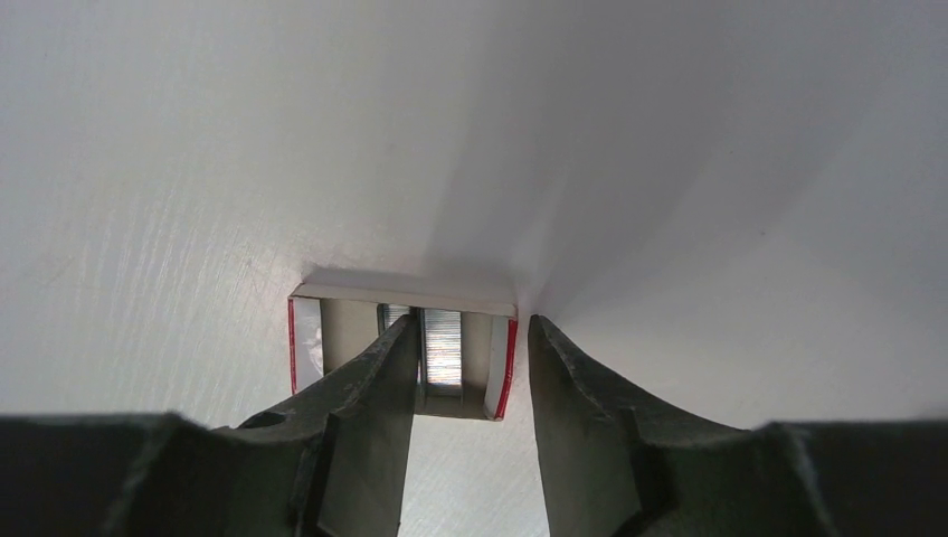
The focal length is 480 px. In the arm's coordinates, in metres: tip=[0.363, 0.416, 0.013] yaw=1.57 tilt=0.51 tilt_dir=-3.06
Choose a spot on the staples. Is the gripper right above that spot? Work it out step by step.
Staples: at (444, 348)
Spot straight below the gripper: (472, 323)
Error right in the image: about -0.009 m
Error up in the image: about -0.009 m
Image right, in the arm's axes = (cos(yaw), sin(yaw)) = (cos(1.57), sin(1.57)) = (0.001, 1.000)
Image up, in the arm's axes = (-sin(yaw), cos(yaw)) = (-1.000, 0.001)
Move = error right * image right + error up * image up = -0.009 * (0.001, 1.000) + (-0.009) * (-1.000, 0.001) = (0.009, -0.009) m
Target = tip + move = (0.363, 0.416) + (0.009, -0.009) = (0.372, 0.407) m
Distance to move = sqrt(0.009^2 + (-0.009)^2) = 0.013 m
Lined up (within 0.02 m)? 0.013 < 0.02, so yes
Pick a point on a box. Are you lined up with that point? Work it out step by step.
Box: at (306, 337)
Spot straight below the gripper: (472, 323)
Error right in the image: about -0.051 m
Error up in the image: about -0.003 m
Image right, in the arm's axes = (cos(yaw), sin(yaw)) = (cos(1.57), sin(1.57)) = (0.001, 1.000)
Image up, in the arm's axes = (-sin(yaw), cos(yaw)) = (-1.000, 0.001)
Move = error right * image right + error up * image up = -0.051 * (0.001, 1.000) + (-0.003) * (-1.000, 0.001) = (0.003, -0.051) m
Target = tip + move = (0.363, 0.416) + (0.003, -0.051) = (0.366, 0.365) m
Distance to move = sqrt(0.003^2 + (-0.051)^2) = 0.051 m
Lined up (within 0.02 m)? 0.051 >= 0.02, so no
